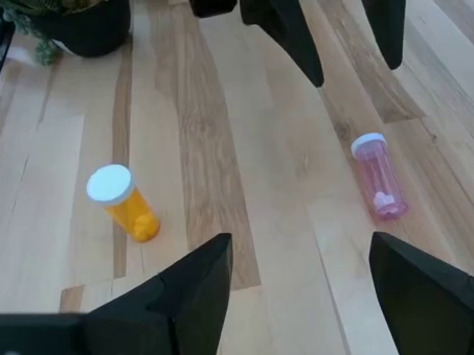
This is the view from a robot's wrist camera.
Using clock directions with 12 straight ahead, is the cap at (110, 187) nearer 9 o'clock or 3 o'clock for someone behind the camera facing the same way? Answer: 9 o'clock
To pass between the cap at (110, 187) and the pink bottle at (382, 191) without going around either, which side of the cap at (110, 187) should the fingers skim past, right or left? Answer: right
